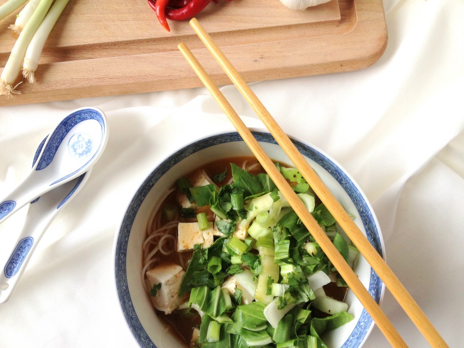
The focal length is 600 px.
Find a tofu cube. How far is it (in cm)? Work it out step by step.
Pixel: (167, 286)
Endpoints: (165, 263), (168, 313)
Apparent span = sqrt((168 - 165)**2 + (313 - 263)**2) = 50 px
True span ~ 3.3 cm
Depth = focal length * true span / apparent span = 600 * 3.3 / 50 = 39.6 cm
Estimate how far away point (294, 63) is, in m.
0.435
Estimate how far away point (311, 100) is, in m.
0.445
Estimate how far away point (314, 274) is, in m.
0.375
